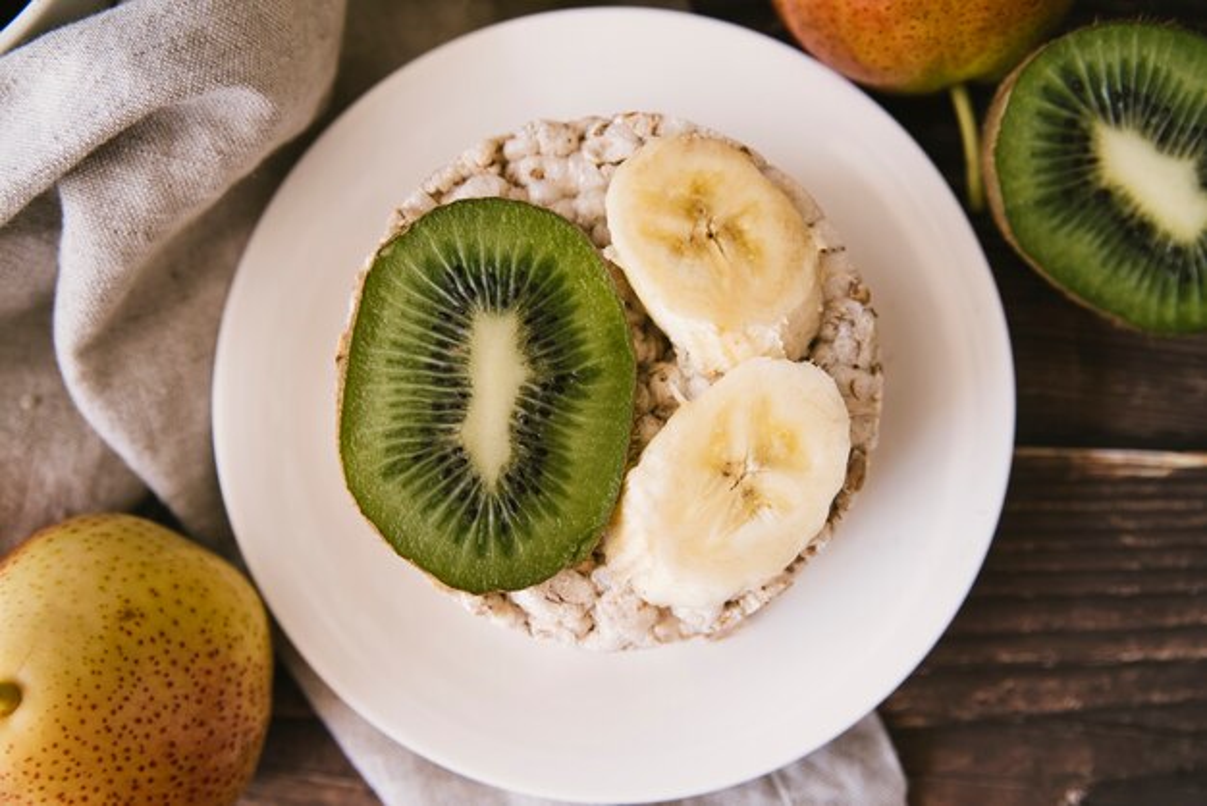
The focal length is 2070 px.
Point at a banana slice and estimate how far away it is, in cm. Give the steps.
Position in the image: (731, 484)
Edge pixels: (637, 591), (830, 376)
Size in the image = sqrt((830 - 637)^2 + (591 - 376)^2) = 289 px
Actual size: about 4.6 cm
Distance = focal length * actual size / size in the image = 2070 * 4.6 / 289 = 32.9 cm
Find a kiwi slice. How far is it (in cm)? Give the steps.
Position in the image: (486, 396)
Edge pixels: (486, 589), (490, 199)
Size in the image = sqrt((490 - 486)^2 + (589 - 199)^2) = 390 px
Actual size: about 6.4 cm
Distance = focal length * actual size / size in the image = 2070 * 6.4 / 390 = 34.0 cm
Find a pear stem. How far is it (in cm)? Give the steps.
Position in the image: (970, 147)
Edge pixels: (961, 85), (978, 211)
Size in the image = sqrt((978 - 961)^2 + (211 - 85)^2) = 127 px
Actual size: about 2.4 cm
Distance = focal length * actual size / size in the image = 2070 * 2.4 / 127 = 39.1 cm
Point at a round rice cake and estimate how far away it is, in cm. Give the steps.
Position in the image: (660, 378)
Edge pixels: (602, 120), (710, 637)
Size in the image = sqrt((710 - 602)^2 + (637 - 120)^2) = 528 px
Actual size: about 9.0 cm
Distance = focal length * actual size / size in the image = 2070 * 9.0 / 528 = 35.3 cm
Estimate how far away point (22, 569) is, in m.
0.360
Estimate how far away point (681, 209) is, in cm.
33.7
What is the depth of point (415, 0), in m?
0.403
